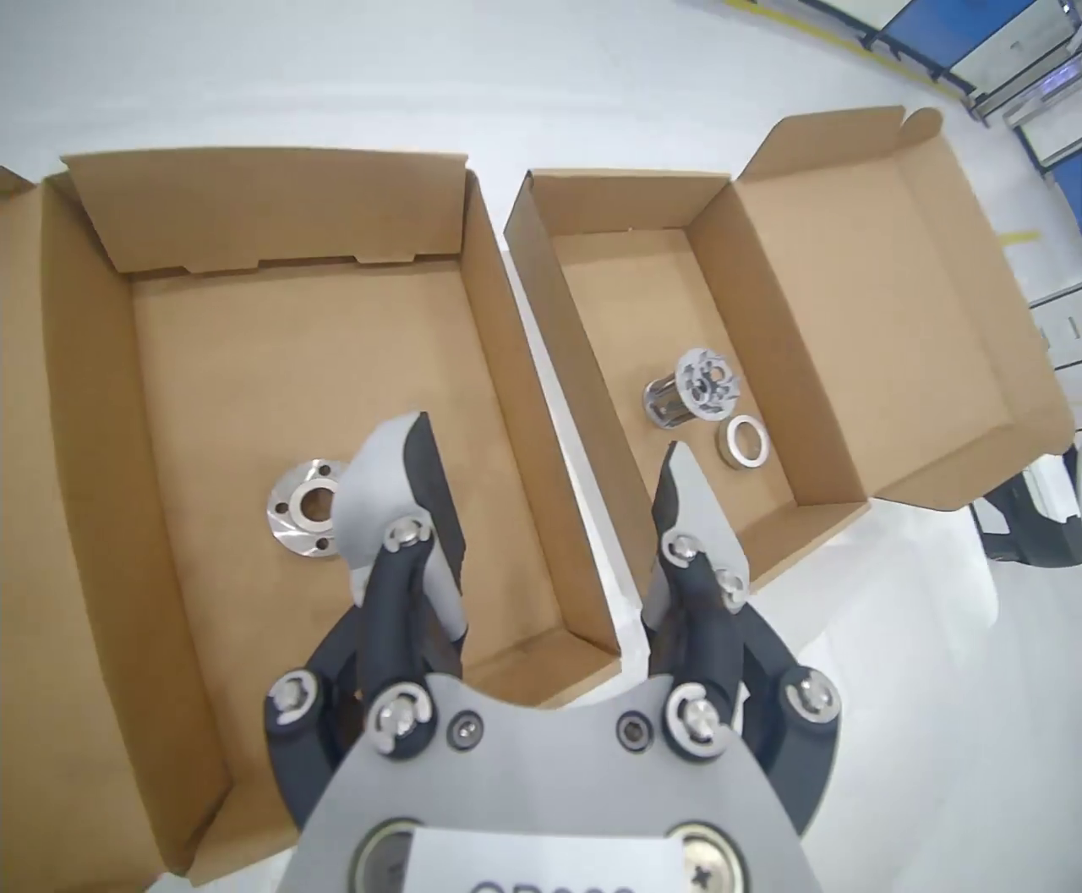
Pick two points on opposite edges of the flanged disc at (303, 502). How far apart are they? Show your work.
Actual size ≈ 5.4 cm
Edges: (300, 556), (306, 462)
Size in pixels = √((306 − 300)² + (556 − 462)²) = 94 px
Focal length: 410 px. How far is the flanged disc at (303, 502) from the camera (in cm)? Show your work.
Depth = focal length × actual size ÷ size in pixels = 410 × 5.4 ÷ 94 = 23.6 cm
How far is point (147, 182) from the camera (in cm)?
19.3
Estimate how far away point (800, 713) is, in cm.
6.6
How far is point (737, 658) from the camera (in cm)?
7.2
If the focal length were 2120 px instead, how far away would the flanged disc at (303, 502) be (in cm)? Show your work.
Depth = focal length × actual size ÷ size in pixels = 2120 × 5.4 ÷ 94 = 121.8 cm
